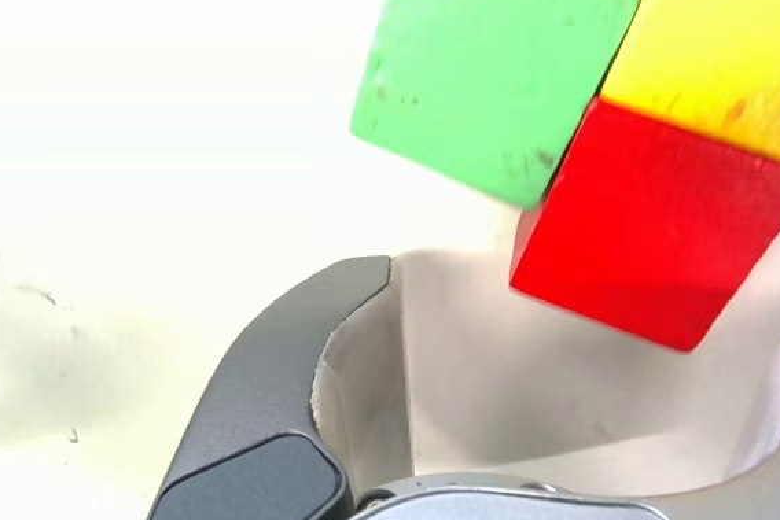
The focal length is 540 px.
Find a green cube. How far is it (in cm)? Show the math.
Position in the image: (490, 80)
Edge pixels: (381, 13), (587, 104)
Apparent size = sqrt((587 - 381)^2 + (104 - 13)^2) = 225 px
Real size ≈ 4.0 cm
Distance from the camera = focal length * real size / apparent size = 540 * 4.0 / 225 = 9.6 cm
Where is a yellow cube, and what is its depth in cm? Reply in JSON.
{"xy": [743, 58], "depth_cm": 8.5}
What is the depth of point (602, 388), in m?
0.164
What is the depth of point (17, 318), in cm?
21.7
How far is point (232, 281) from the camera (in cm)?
18.0
